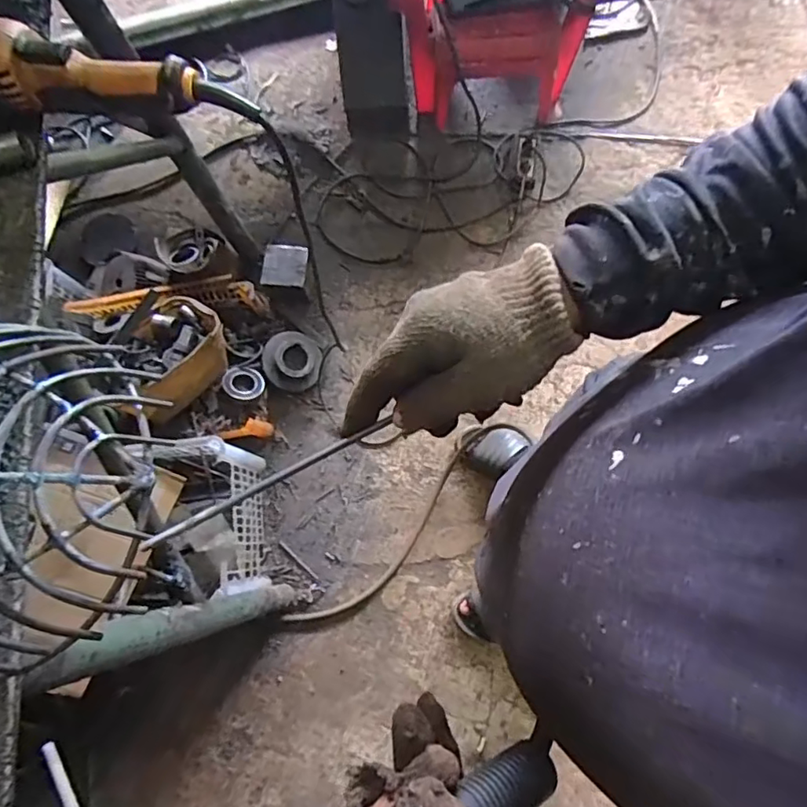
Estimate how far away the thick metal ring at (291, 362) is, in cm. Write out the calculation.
Opposite edges: (292, 331), (292, 394)
Physical size ≈ 14.4 cm
Size in the image = 394 − 331 = 63 px
Focal length ≈ 570 px
Distance from the camera = focal length × physical size ÷ size in the image = 570 × 14.4 ÷ 63 = 130.3 cm
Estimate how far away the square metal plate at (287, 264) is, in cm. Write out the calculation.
Opposite edges: (262, 266), (308, 266)
Physical size ≈ 10.5 cm
Size in the image = 308 − 262 = 46 px
Distance from the camera = focal length × physical size ÷ size in the image = 570 × 10.5 ÷ 46 = 130.1 cm
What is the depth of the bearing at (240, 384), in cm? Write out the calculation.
Opposite edges: (220, 384), (266, 384)
Physical size ≈ 10.0 cm
Size in the image = 266 − 220 = 46 px
Distance from the camera = focal length × physical size ÷ size in the image = 570 × 10.0 ÷ 46 = 123.9 cm
